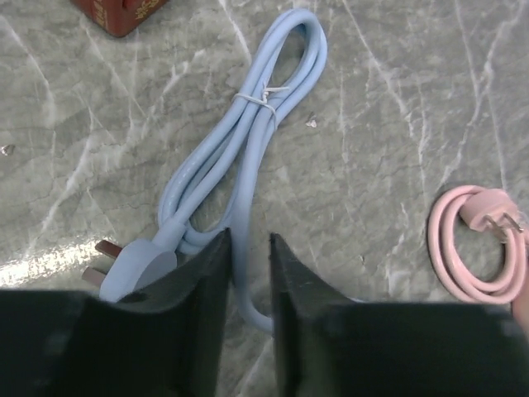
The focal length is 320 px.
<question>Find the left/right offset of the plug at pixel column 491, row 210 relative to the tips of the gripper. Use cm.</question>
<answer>18.0 centimetres to the right</answer>
